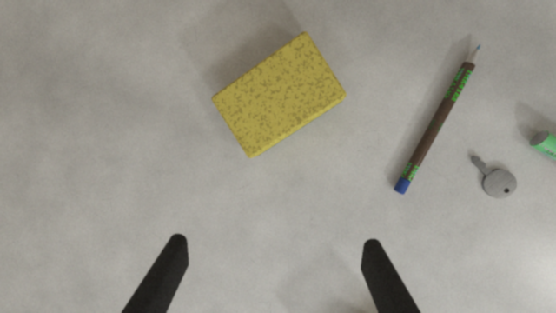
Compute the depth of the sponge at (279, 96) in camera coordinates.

The depth is 20.7 cm.

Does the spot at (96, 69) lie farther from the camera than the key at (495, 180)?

yes

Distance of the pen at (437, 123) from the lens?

I'd say 21.2 cm.

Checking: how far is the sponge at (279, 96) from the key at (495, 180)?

18.3 cm

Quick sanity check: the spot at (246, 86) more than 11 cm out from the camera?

yes

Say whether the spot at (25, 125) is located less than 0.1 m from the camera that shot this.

no

